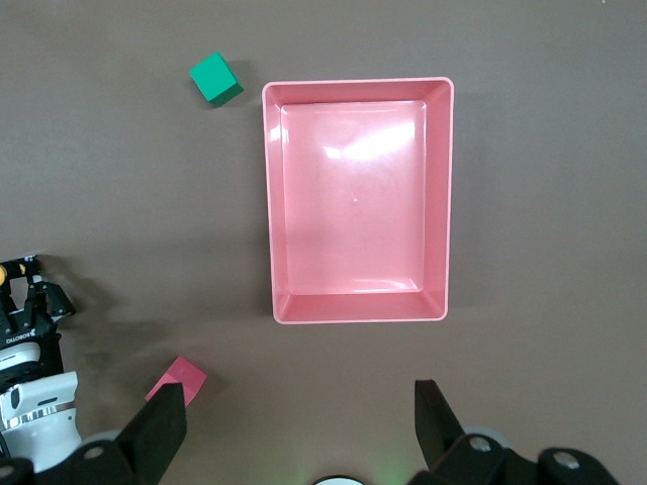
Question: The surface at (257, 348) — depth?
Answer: 25.9 in.

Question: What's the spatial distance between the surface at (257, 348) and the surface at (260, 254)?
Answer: 6.4 in.

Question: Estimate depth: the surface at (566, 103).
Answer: 22.6 in.

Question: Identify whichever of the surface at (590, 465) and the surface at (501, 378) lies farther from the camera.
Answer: The surface at (501, 378).

